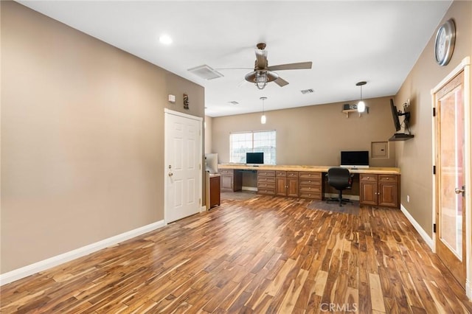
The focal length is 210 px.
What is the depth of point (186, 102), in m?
4.348
